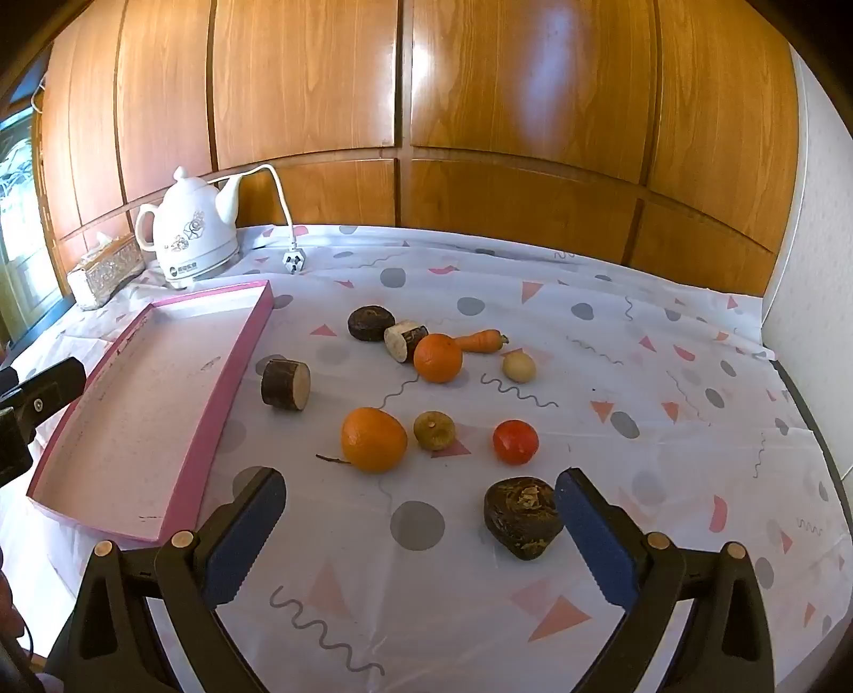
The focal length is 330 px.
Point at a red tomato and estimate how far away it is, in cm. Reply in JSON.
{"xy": [513, 438], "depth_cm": 19.5}
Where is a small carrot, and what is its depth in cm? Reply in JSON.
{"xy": [490, 340], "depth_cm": 28.6}
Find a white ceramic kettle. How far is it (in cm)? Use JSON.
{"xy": [196, 215], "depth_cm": 36.8}
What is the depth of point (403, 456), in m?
0.189
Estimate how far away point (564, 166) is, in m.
0.380
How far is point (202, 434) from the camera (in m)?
0.173
